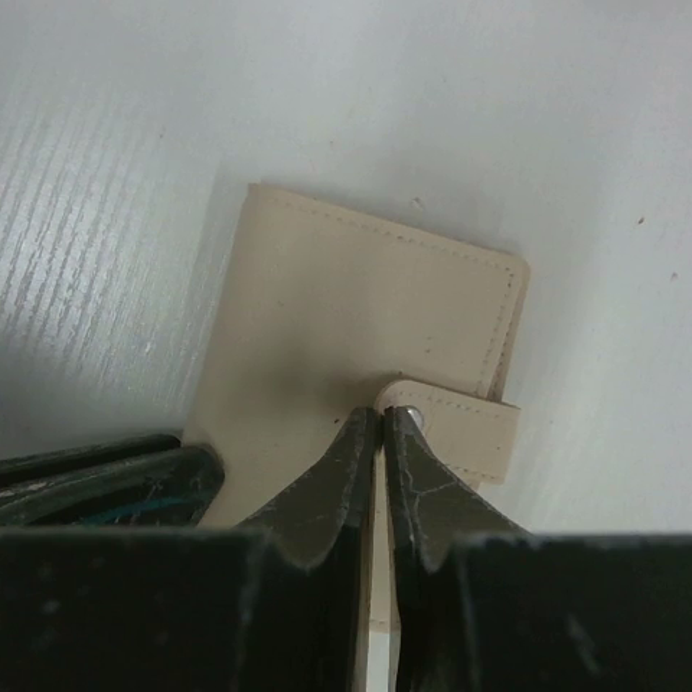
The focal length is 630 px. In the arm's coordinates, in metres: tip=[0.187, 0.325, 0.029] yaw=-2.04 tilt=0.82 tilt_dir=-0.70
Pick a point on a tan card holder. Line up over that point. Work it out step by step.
Tan card holder: pixel (368, 309)
Spot straight below the gripper: (360, 402)
Gap right in the picture ~ 0.000 m
Gap up in the picture ~ 0.026 m
Picture right, in the arm's axes = (cos(yaw), sin(yaw)) = (cos(-2.04), sin(-2.04)) = (-0.452, -0.892)
Picture up, in the arm's axes = (-sin(yaw), cos(yaw)) = (0.892, -0.452)
Move = gap right * picture right + gap up * picture up = 0.000 * (-0.452, -0.892) + 0.026 * (0.892, -0.452) = (0.023, -0.012) m
Target = tip + move = (0.187, 0.325) + (0.023, -0.012) = (0.210, 0.313) m
Distance to move = sqrt(0.023**2 + (-0.012)**2) = 0.026 m
Lined up before the move (within 0.02 m)? 0.026 >= 0.02, so no
